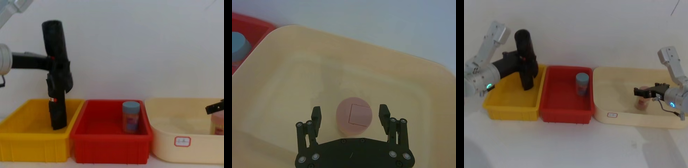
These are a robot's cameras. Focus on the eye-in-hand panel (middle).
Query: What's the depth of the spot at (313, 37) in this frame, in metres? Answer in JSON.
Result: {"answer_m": 0.280}
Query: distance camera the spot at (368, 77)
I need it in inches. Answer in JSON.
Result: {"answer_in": 12.1}
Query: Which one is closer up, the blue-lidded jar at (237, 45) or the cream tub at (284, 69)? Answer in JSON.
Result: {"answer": "blue-lidded jar"}
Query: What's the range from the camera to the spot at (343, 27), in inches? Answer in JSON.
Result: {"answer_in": 10.2}
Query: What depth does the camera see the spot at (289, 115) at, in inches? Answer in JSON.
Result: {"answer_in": 10.3}
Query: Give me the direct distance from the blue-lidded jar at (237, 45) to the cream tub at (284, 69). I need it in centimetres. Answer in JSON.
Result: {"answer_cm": 9.6}
